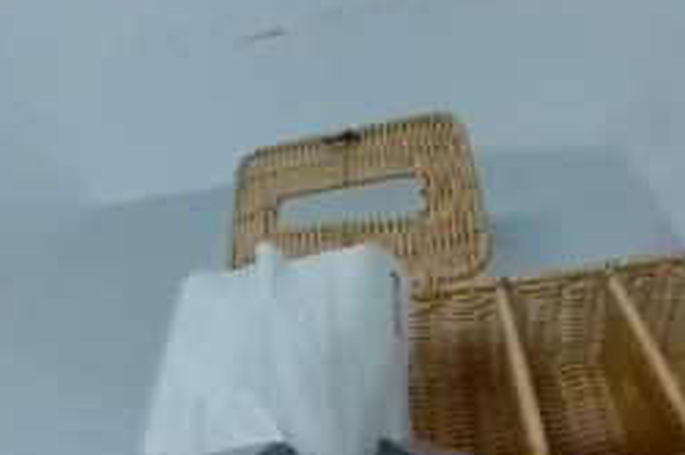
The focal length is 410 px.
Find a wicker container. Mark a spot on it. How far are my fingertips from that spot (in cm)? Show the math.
Where the fingertips would meet: at (353, 421), depth ≈ 11.0 cm
Wicker container: at (445, 245), depth ≈ 24.7 cm
Ahead = object depth − fingertip depth = 24.7 − 11.0 = 13.7 cm
Right of the fingertips ≈ 6.6 cm
Down from the fingertips ≈ -4.5 cm
Straight-line distance = √(ahead² + right² + down²) = √(13.7² + 6.6² + (-4.5)²) = 15.9 cm
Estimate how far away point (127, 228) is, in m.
0.72
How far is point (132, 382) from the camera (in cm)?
37.2
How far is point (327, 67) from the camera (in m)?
0.59
